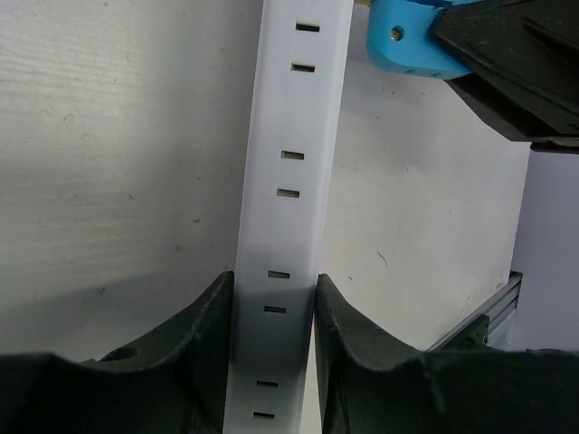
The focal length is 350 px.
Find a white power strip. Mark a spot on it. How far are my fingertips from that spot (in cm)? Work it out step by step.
Where the fingertips would meet: at (275, 278), depth: about 14.8 cm
White power strip: at (304, 33), depth: about 11.0 cm
Ahead = object depth - fingertip depth = 11.0 - 14.8 = -3.8 cm
Right of the fingertips: about 1.1 cm
Down from the fingertips: about -8.3 cm
Straight-line distance = sqrt(ahead^2 + right^2 + down^2) = sqrt((-3.8)^2 + 1.1^2 + (-8.3)^2) = 9.2 cm
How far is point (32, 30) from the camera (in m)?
0.11
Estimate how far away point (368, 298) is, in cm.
29.3
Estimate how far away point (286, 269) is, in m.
0.12
